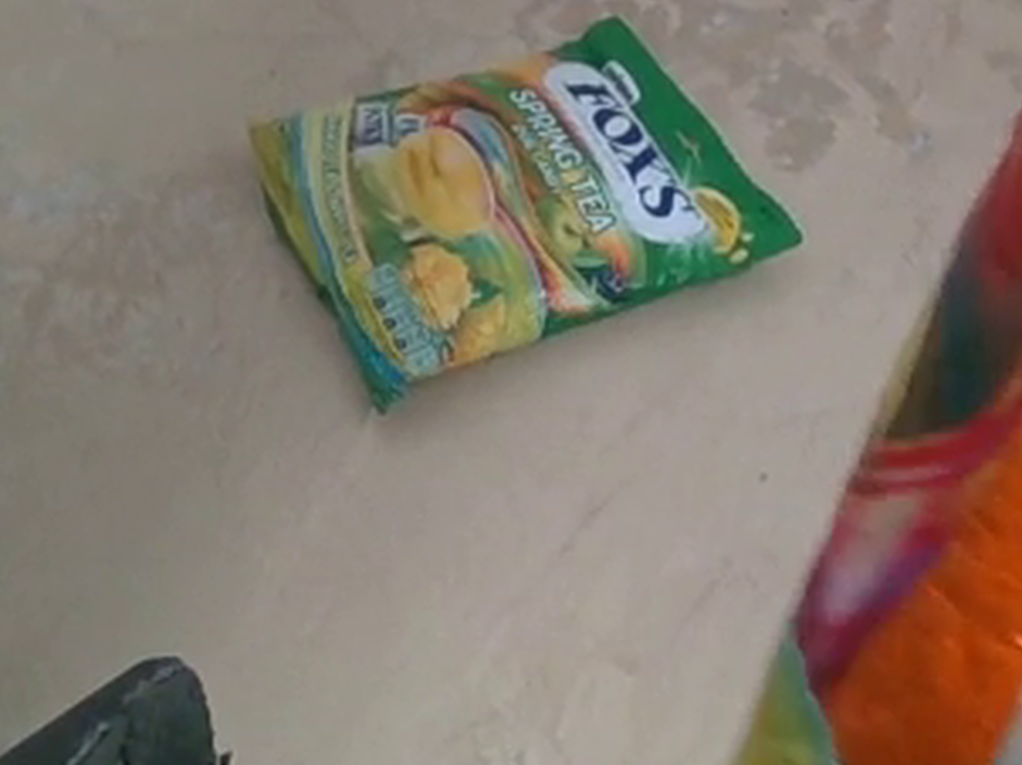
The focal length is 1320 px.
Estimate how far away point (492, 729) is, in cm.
38.0
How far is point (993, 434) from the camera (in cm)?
8.5
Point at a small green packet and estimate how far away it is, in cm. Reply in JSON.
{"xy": [472, 218], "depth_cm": 45.8}
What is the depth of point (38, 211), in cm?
47.4
